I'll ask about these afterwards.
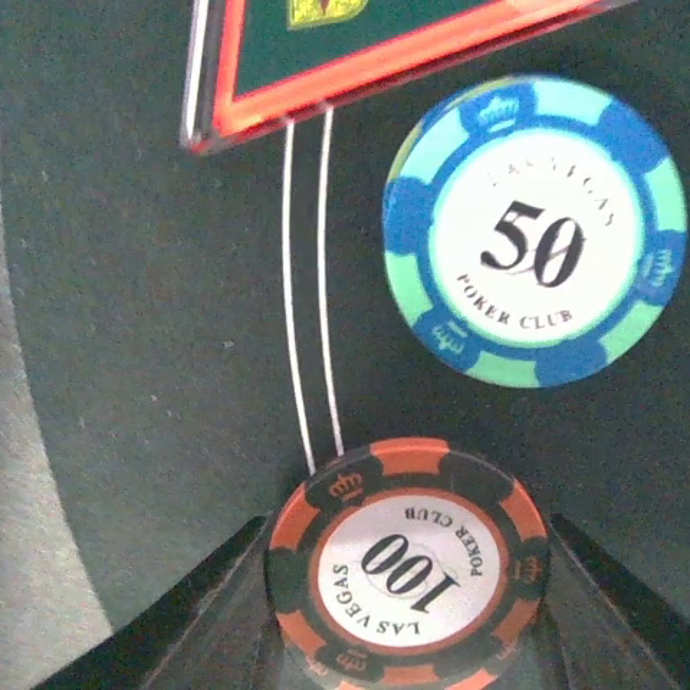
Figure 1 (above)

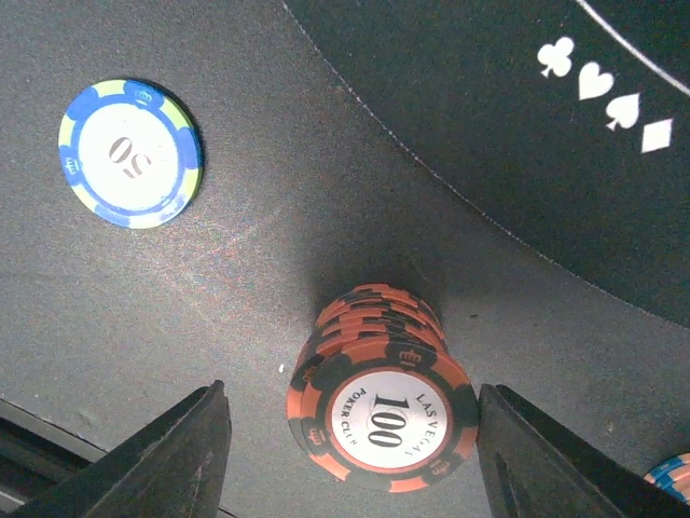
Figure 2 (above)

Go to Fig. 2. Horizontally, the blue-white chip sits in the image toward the left.
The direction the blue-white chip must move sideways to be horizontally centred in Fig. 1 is left.
